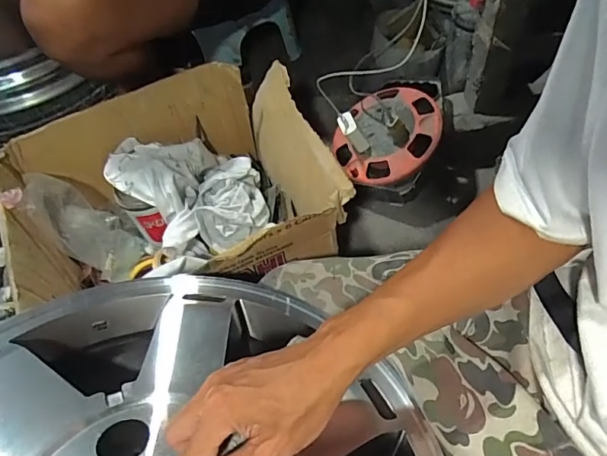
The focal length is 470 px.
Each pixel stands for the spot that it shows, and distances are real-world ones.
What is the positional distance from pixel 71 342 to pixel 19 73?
62.5cm

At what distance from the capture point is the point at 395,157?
78.5 centimetres

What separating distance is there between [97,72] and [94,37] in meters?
0.079

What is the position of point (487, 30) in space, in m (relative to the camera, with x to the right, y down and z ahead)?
(0.294, -0.315, 0.738)

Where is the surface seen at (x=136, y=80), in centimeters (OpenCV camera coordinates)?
(-27.2, -24.1, 78.3)

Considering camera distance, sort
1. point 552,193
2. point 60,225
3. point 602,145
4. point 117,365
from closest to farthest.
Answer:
1. point 602,145
2. point 552,193
3. point 117,365
4. point 60,225

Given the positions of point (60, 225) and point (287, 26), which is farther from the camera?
point (287, 26)

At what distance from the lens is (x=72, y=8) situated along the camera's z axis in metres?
0.587

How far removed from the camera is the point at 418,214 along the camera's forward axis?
0.834m

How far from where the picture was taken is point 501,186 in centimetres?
36.5

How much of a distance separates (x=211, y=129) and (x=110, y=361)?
44.3cm

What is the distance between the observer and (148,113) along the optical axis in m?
0.749

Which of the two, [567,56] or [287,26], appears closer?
[567,56]

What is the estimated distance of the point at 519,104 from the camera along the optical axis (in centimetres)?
85.7

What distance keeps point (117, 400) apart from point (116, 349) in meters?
0.099

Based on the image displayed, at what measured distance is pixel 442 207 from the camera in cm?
85.2

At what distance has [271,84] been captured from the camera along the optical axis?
734 mm

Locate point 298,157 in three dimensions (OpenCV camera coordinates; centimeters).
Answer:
(-0.6, -10.2, 67.7)

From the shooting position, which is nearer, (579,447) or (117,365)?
(579,447)

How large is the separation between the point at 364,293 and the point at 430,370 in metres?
0.100

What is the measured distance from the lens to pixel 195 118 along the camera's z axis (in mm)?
795

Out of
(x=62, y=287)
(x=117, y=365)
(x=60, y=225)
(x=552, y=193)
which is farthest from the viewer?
(x=60, y=225)

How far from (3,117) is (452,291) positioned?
89.7 cm
